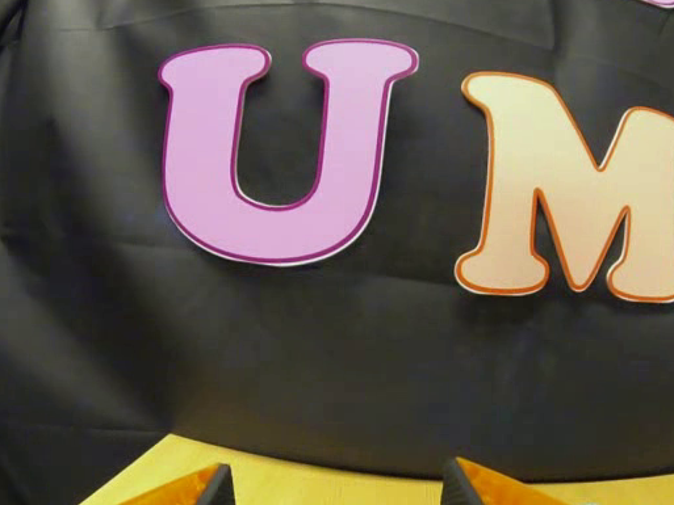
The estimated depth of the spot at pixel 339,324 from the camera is 19.1 inches.
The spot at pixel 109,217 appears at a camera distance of 19.7 inches.
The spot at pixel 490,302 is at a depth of 18.0 inches.
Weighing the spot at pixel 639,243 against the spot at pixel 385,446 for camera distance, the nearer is the spot at pixel 639,243.
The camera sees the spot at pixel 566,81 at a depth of 17.3 inches.
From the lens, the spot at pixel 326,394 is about 19.7 inches away.
